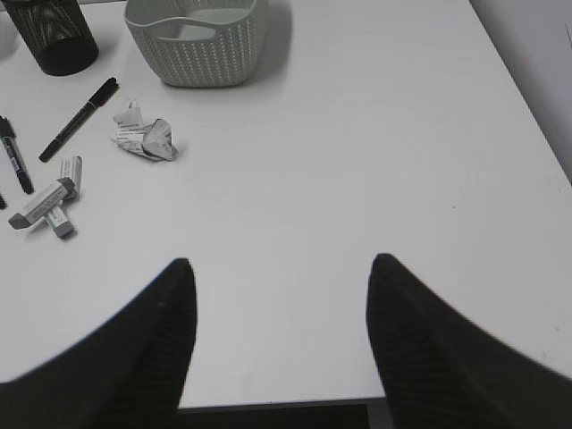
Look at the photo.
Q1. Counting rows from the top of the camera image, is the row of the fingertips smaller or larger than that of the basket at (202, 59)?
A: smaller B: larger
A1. B

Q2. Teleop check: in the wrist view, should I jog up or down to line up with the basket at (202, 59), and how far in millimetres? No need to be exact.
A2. 11 mm up

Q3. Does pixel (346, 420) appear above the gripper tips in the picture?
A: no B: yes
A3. A

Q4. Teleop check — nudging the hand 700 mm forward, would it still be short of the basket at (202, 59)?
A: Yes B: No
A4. B

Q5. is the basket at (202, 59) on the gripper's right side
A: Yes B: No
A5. B

